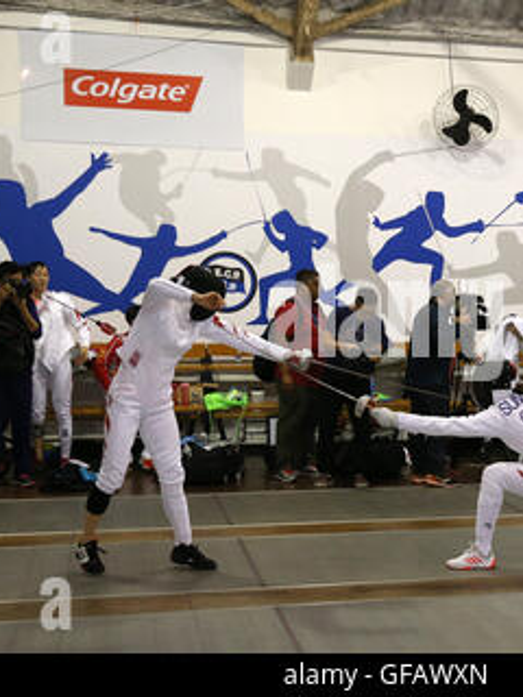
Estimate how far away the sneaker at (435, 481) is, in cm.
746.1
